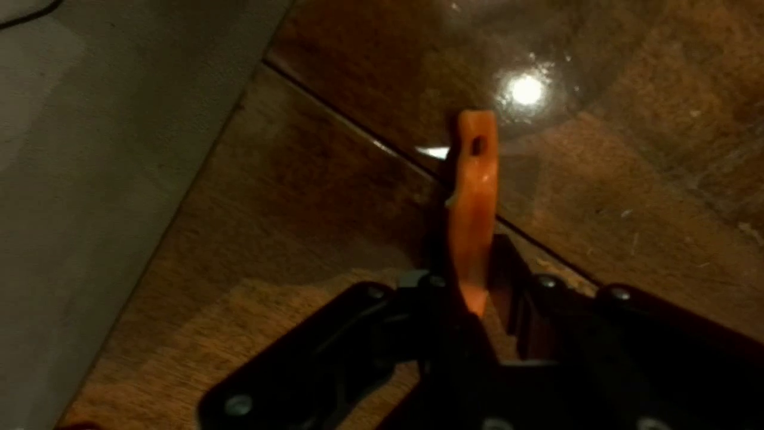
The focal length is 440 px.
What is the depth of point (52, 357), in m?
1.002
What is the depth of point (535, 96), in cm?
15.4
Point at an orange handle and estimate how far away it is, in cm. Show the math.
Position in the image: (475, 191)
Opposite edges: (448, 210), (495, 214)
Size in the image = √((495 - 448)² + (214 - 210)²) = 47 px
True size ≈ 1.7 cm
Depth = focal length × true size / size in the image = 440 × 1.7 / 47 = 15.9 cm
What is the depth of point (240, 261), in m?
0.159
